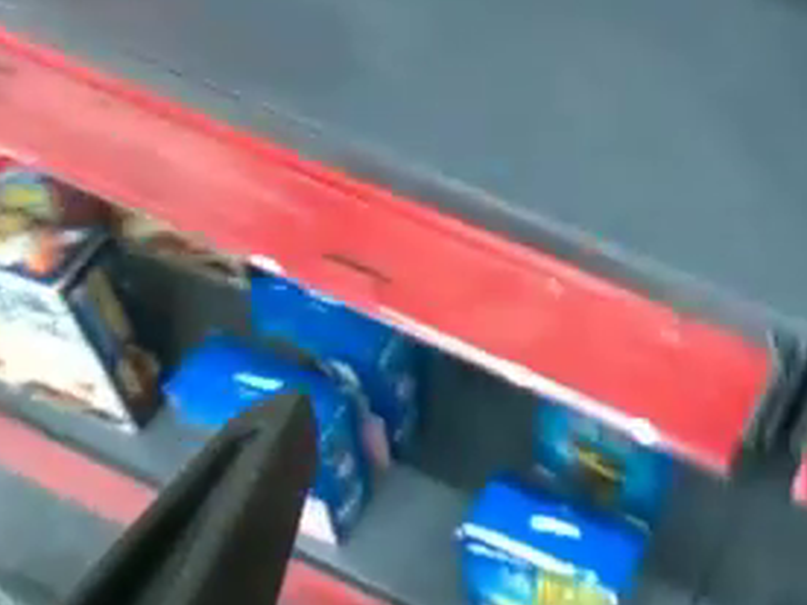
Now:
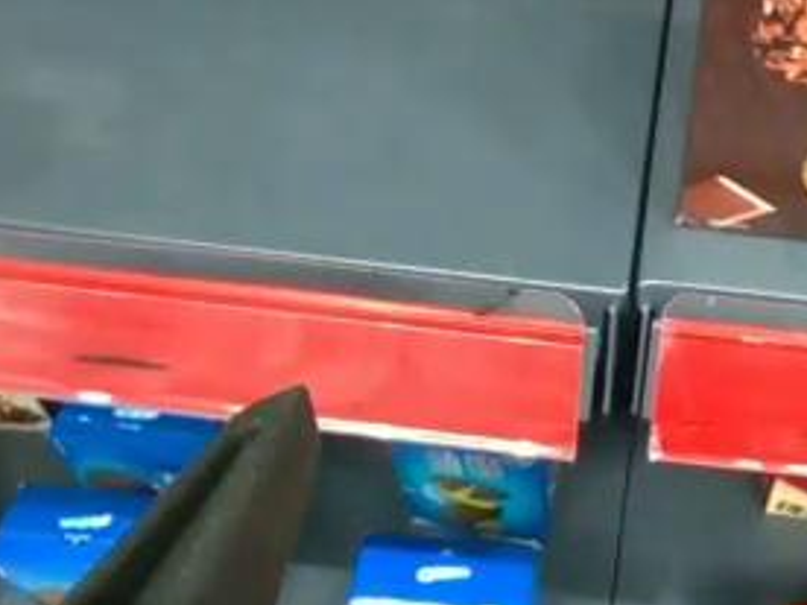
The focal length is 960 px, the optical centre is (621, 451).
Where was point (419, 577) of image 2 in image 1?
[533, 523]
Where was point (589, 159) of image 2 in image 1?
out of view
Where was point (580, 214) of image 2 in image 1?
[797, 248]
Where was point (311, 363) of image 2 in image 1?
[518, 313]
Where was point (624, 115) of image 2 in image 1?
out of view
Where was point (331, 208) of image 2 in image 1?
[576, 180]
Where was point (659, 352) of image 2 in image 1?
out of view
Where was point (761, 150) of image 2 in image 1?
out of view
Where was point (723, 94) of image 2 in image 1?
out of view
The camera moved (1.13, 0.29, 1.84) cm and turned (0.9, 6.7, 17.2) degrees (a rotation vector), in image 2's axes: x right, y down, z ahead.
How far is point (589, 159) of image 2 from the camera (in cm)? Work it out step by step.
Match in image 1: out of view, so can't triangulate
Depth by eye ≈ 28.0 cm
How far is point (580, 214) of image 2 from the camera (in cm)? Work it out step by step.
Match in image 1: (797, 248)
Lens distortion: small
Corrected for the turn = (797, 248) rotated by (-0.9, -6.7, -17.2) degrees = (620, 240)
Parallax in x = 620 − 580 = 40 px
Pixels from centre = 620 − 621 = -1 px
Depth = (focal length × move right − pixels from centre × move ahead) / parallax = (960 × 1.13 − (-1) × 1.84) / 40 = (1084.8 − (-1.84)) / 40 = 1086.64 / 40 = 27.2 cm
